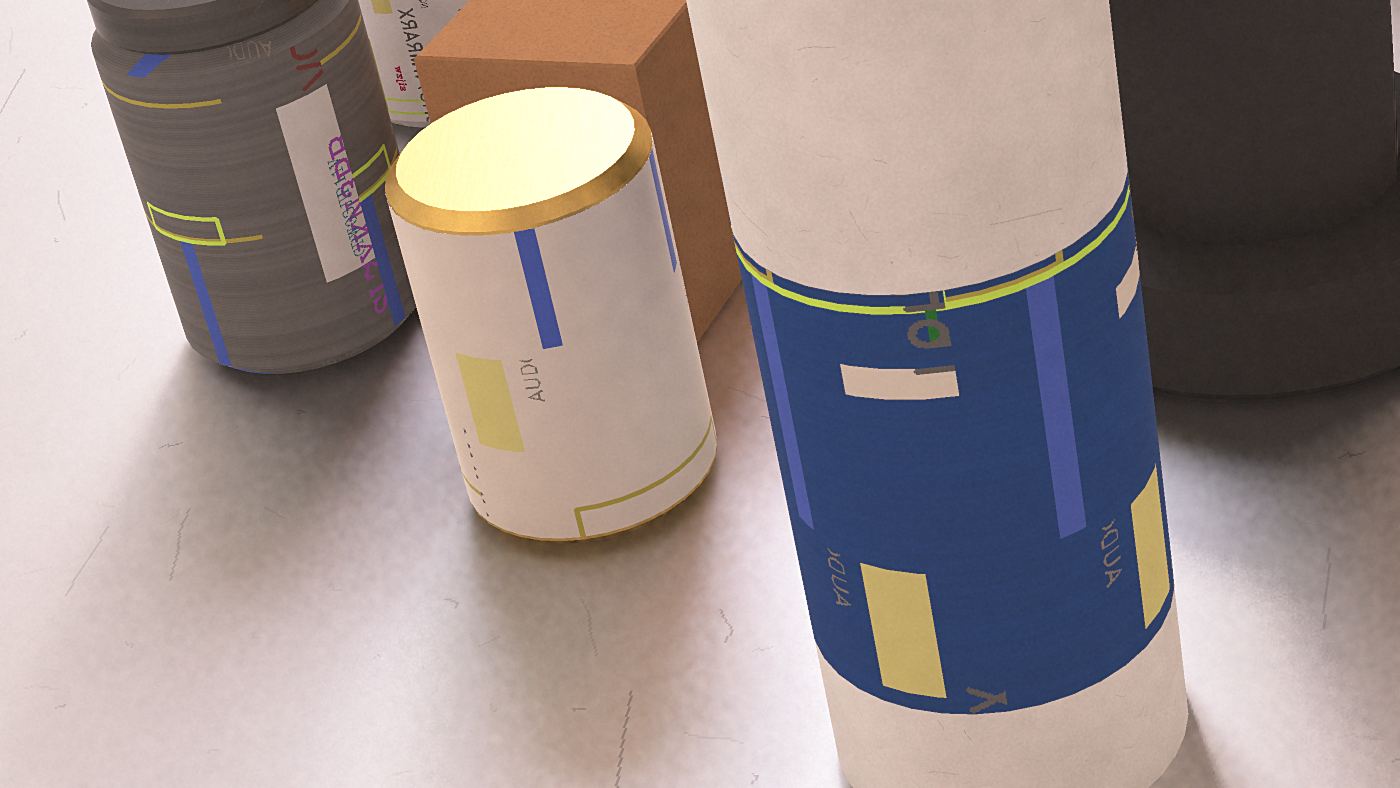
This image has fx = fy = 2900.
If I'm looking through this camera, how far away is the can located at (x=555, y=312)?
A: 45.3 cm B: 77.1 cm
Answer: B
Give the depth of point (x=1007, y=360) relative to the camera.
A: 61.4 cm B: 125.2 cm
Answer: A
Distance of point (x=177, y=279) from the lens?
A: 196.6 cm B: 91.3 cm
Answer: B
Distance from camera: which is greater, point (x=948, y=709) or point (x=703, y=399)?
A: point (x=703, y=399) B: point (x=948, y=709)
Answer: A
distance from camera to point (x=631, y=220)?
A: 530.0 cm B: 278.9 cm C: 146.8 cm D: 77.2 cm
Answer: D
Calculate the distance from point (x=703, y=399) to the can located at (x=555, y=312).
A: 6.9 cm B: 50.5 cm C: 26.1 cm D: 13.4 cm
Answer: A
